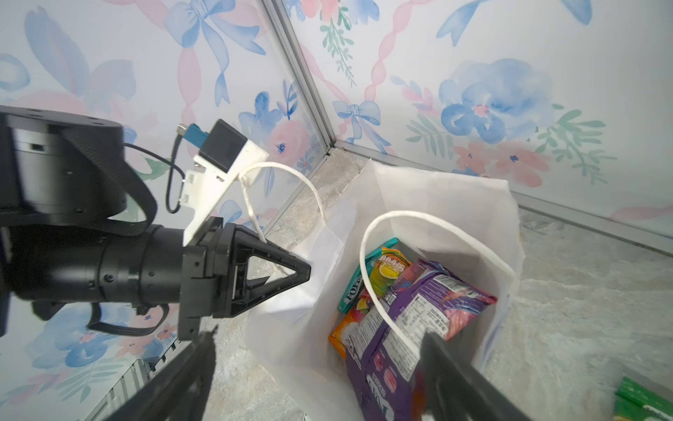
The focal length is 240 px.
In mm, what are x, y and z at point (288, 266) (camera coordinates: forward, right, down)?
(219, -28, 48)

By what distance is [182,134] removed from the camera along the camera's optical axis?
0.18 meters

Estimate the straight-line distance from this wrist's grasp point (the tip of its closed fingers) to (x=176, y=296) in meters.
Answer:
0.14

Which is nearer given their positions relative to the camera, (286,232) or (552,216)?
(552,216)

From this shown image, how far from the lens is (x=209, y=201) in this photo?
0.19 meters

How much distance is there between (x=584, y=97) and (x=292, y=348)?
442 mm

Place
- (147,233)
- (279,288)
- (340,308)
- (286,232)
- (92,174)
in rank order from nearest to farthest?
(92,174)
(147,233)
(279,288)
(340,308)
(286,232)

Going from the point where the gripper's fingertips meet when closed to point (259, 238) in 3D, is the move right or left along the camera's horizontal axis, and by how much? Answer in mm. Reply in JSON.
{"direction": "left", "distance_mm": 52}

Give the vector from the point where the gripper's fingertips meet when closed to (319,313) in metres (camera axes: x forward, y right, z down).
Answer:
(0.184, 0.002, 0.063)

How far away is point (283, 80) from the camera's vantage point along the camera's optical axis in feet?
1.87

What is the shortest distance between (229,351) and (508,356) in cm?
47.5

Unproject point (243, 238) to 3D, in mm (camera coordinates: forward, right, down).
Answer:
(199, -64, 21)

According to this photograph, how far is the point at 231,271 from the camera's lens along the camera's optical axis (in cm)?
18.9

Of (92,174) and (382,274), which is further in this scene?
(382,274)

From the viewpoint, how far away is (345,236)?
0.26 m

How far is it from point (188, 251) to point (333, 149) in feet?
1.95

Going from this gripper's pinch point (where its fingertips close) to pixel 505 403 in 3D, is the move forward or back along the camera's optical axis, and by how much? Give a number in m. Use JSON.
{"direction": "back", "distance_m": 0.033}

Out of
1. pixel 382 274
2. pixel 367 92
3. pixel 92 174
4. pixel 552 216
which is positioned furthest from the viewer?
pixel 367 92

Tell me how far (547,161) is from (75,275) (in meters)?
0.58

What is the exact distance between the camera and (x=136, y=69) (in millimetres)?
381

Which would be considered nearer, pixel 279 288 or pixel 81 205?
pixel 81 205

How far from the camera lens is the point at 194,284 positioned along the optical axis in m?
0.16

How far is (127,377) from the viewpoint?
546mm

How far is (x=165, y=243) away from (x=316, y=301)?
149mm

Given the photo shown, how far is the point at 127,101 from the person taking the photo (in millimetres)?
385

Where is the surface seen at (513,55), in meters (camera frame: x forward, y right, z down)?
(0.303, 0.252, -0.187)

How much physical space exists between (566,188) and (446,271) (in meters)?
0.31
